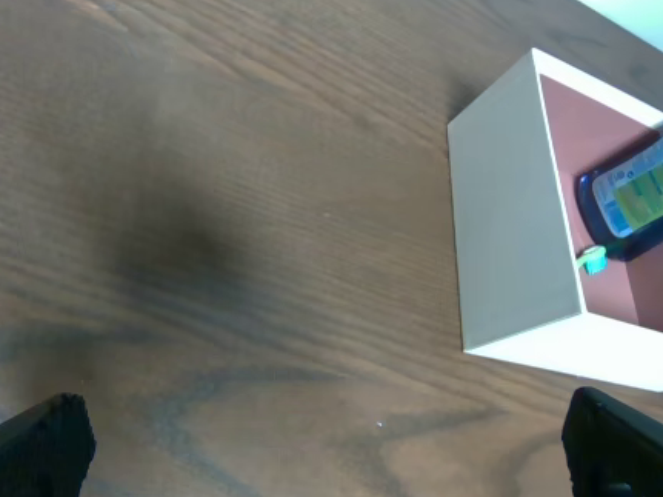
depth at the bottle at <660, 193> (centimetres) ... 37.5
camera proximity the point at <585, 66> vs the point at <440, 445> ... point at <440, 445>
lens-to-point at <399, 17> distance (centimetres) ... 43.7
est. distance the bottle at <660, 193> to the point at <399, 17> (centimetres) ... 25.4
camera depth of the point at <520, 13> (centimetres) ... 54.3
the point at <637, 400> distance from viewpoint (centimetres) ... 38.8
